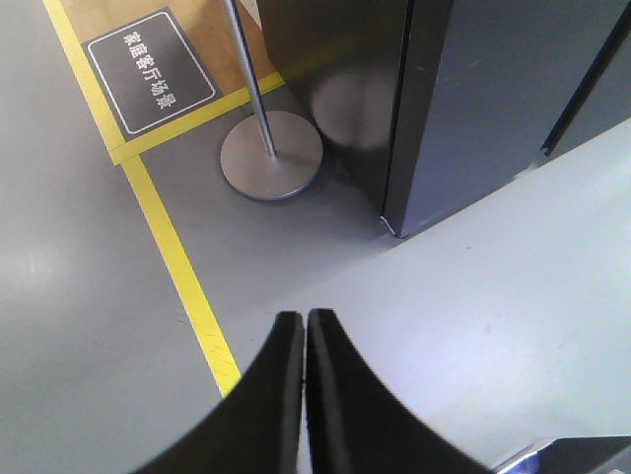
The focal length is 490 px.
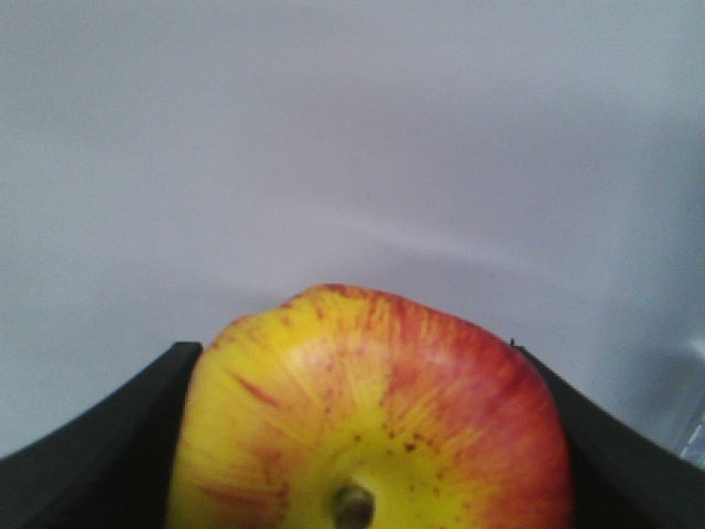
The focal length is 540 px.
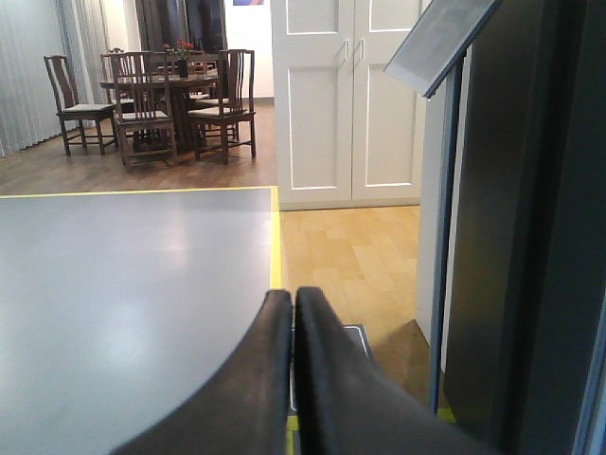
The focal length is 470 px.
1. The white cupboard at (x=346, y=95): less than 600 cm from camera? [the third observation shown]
yes
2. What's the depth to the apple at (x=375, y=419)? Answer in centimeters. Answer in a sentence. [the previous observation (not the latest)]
The camera's distance to the apple at (x=375, y=419) comes out to 8.2 cm.
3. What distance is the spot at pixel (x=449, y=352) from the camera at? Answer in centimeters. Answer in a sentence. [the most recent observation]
The distance from the camera to the spot at pixel (x=449, y=352) is 130.7 cm.
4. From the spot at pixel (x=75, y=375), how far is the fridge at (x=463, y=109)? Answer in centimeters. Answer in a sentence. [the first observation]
Measured point to point, the spot at pixel (x=75, y=375) and the fridge at (x=463, y=109) are 100.2 cm apart.
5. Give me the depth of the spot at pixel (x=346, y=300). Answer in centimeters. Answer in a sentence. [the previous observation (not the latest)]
The depth of the spot at pixel (x=346, y=300) is 9.2 cm.
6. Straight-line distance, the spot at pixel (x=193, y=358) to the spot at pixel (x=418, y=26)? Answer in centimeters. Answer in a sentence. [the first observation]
From the spot at pixel (x=193, y=358) to the spot at pixel (x=418, y=26) it is 84.2 cm.
